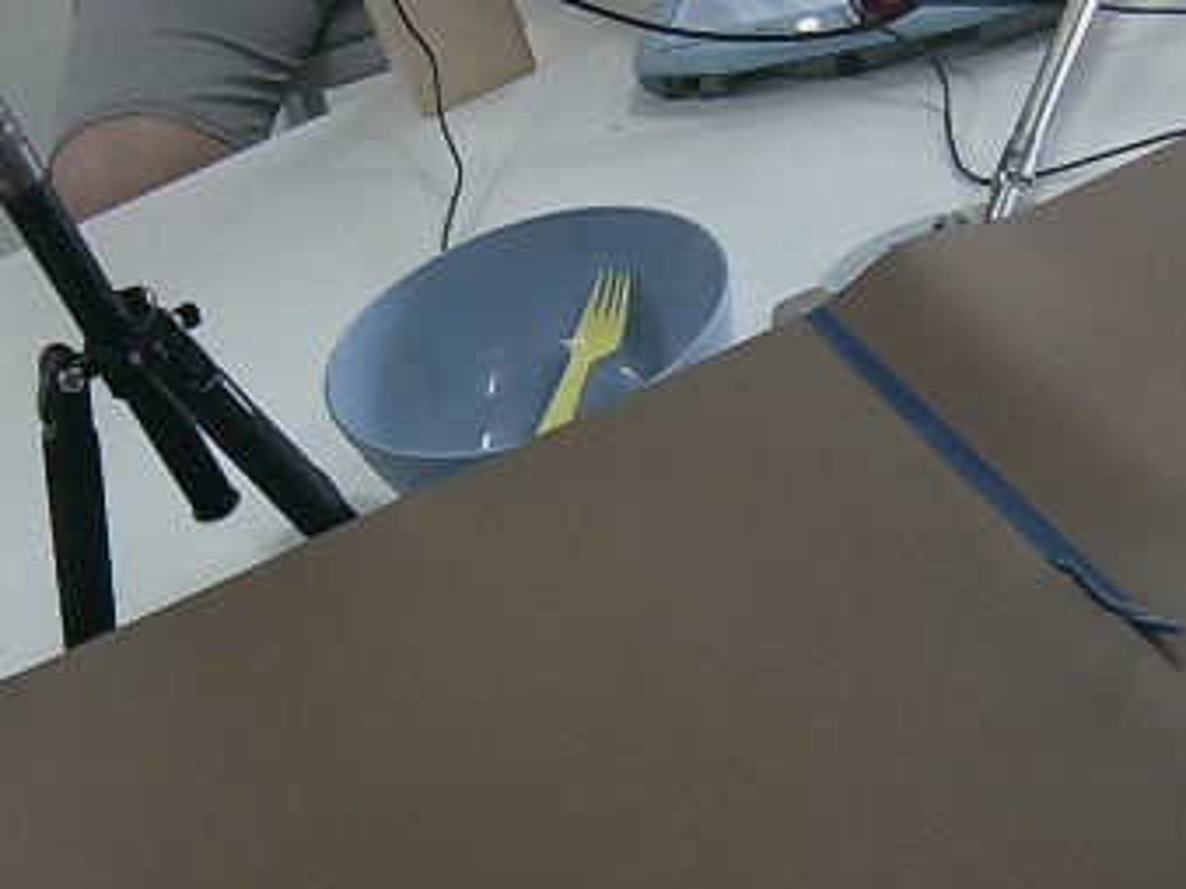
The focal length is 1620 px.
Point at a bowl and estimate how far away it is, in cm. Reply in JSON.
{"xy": [442, 372], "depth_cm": 81.1}
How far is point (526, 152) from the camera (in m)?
1.097
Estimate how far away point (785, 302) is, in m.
0.862
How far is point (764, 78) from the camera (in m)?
1.067
